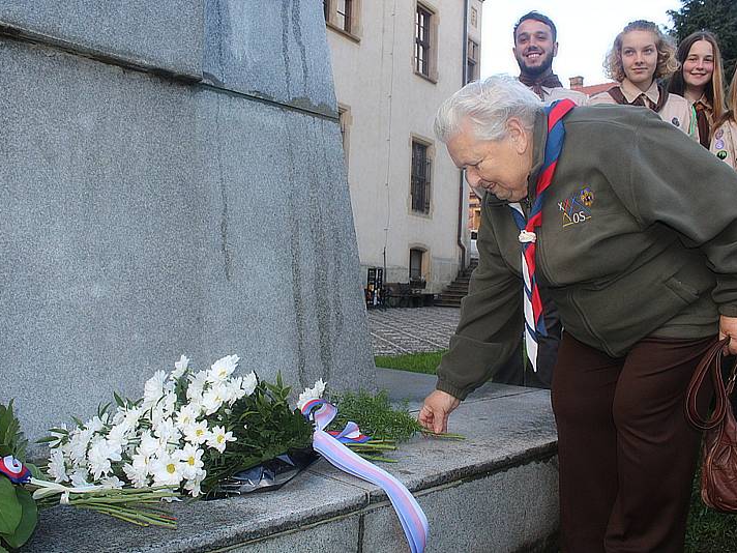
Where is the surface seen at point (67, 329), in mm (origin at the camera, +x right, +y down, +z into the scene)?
(-873, 155, 2196)

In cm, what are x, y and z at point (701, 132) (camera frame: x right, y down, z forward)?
(155, -67, 357)

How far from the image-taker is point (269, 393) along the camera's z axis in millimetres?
2264

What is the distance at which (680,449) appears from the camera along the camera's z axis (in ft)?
6.72

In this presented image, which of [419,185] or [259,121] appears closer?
[259,121]

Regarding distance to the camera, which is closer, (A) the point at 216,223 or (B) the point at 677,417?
(B) the point at 677,417

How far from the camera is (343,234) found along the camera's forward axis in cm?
299

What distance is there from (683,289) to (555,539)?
3.87 ft

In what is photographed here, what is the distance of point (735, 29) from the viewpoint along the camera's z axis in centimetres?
1360

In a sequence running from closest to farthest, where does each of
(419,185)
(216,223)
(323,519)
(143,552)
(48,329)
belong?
(143,552)
(323,519)
(48,329)
(216,223)
(419,185)

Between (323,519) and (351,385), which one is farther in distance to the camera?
(351,385)

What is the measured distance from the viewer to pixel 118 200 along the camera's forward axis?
232 centimetres

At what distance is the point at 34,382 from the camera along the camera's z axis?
2123 millimetres

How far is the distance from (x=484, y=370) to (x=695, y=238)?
2.77 feet

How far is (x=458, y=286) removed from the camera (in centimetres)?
1911

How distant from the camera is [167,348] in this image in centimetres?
243

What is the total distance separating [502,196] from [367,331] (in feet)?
3.70

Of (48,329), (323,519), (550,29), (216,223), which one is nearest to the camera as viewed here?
(323,519)

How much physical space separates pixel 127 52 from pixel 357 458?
4.62 ft

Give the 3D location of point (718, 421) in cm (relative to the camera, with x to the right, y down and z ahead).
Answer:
(95, 40, 208)

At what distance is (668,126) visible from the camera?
196cm

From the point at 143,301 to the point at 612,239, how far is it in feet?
4.61

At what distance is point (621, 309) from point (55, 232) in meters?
1.60
